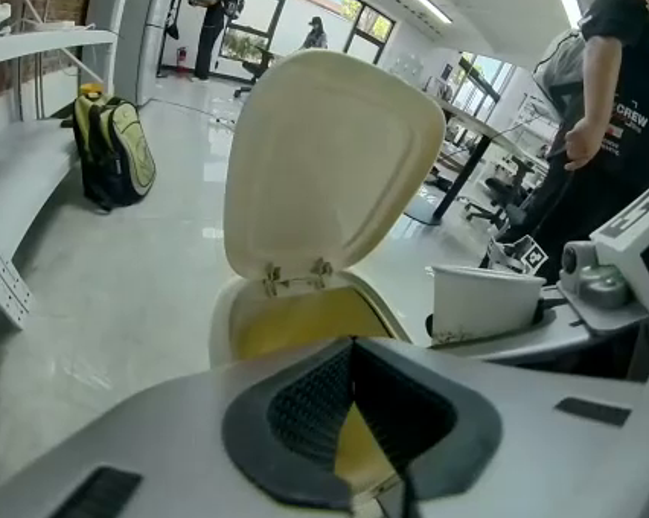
From the camera, how far is pixel <274, 215>? No need to be exact. -> 198 mm
From the camera, how far is pixel <409, 244>? No need to be exact. -> 1243 mm
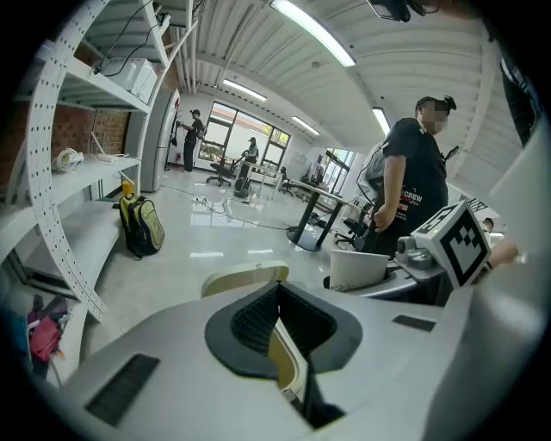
From the camera, how far is pixel <215, 186>? No need to be exact. -> 2751 mm
From the camera, how far is pixel <164, 155>? No need to be exact. -> 1538 mm
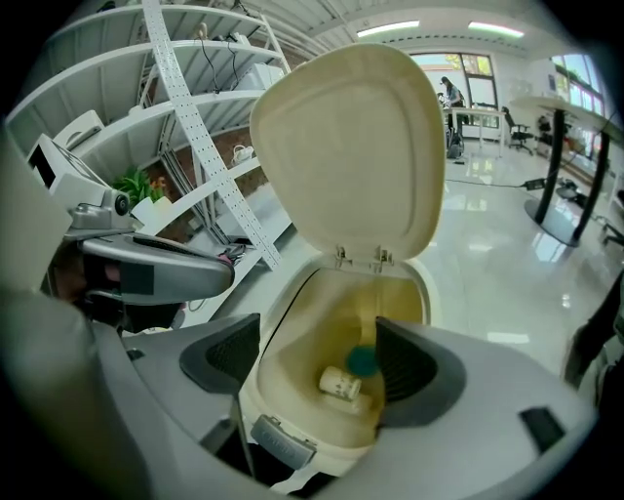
From the camera, how far is the trash bin at pixel <293, 337>? No need to be exact. -> 216 mm
From the camera, how far is the lid at pixel <351, 147>? No need to be exact. -> 124 mm
